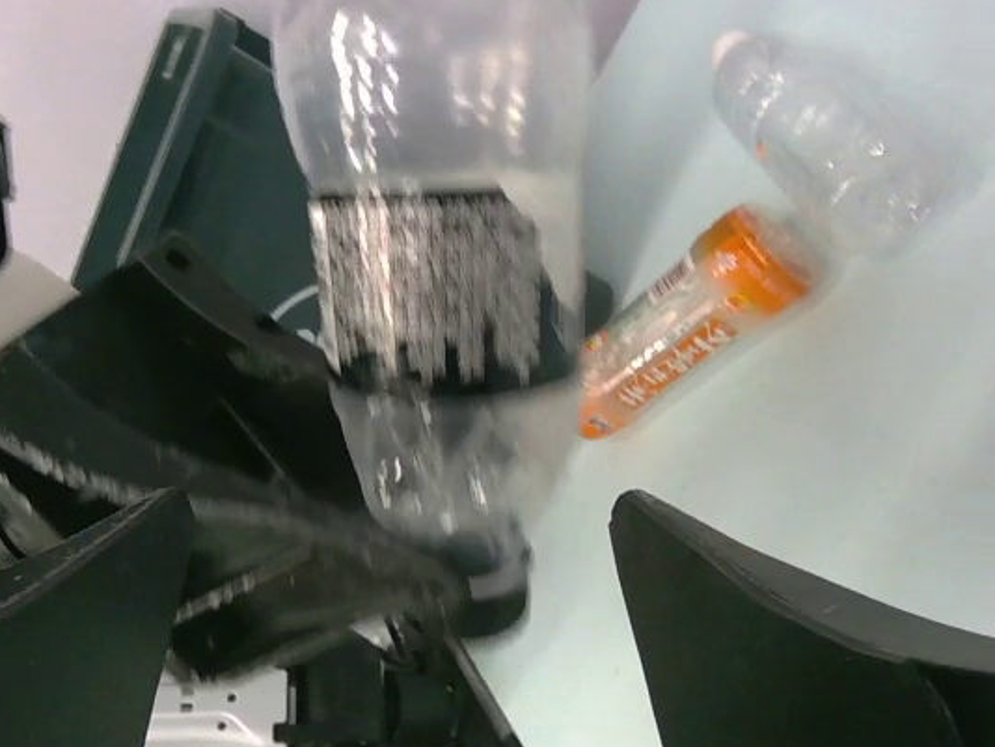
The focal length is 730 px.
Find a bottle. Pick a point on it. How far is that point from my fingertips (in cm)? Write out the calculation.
Where the fingertips would meet: pixel (401, 499), depth ≈ 14.9 cm
Bottle: pixel (744, 272), depth ≈ 40.1 cm
Ahead = object depth - fingertip depth = 40.1 - 14.9 = 25.2 cm
Right of the fingertips ≈ 18.8 cm
Down from the fingertips ≈ -9.6 cm
Distance = sqrt(ahead^2 + right^2 + down^2) = sqrt(25.2^2 + 18.8^2 + (-9.6)^2) = 32.9 cm
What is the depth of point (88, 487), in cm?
16.4
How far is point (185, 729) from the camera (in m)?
0.477
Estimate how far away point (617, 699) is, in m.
0.457
